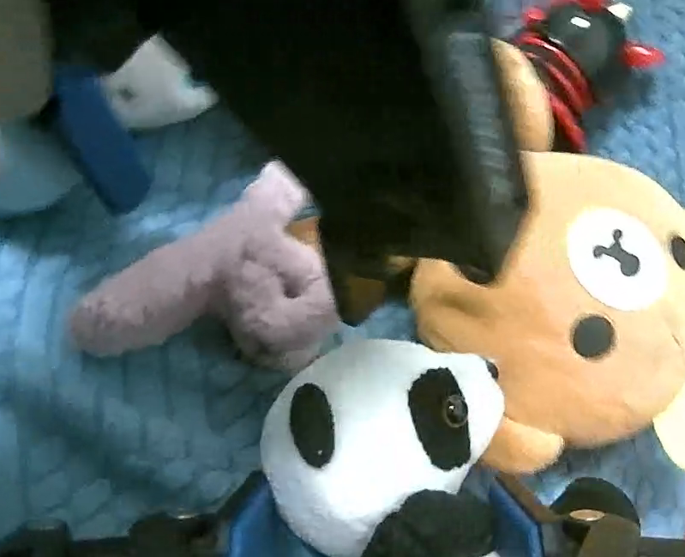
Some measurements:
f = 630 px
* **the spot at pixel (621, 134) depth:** 28.3 cm
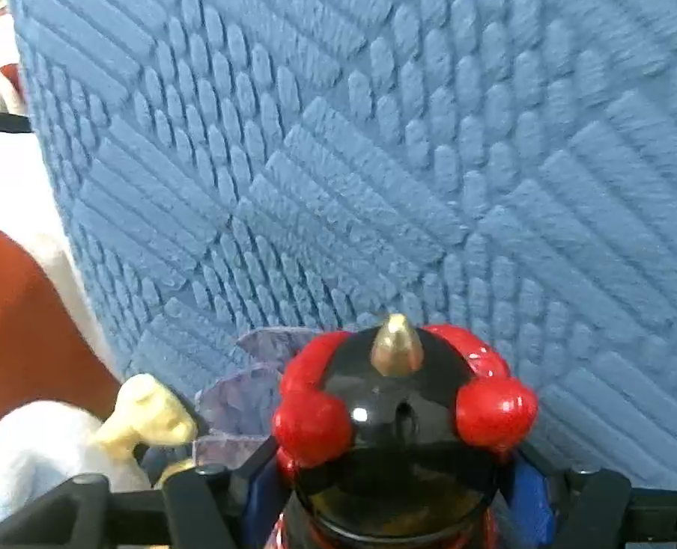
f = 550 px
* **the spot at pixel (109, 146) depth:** 22.3 cm
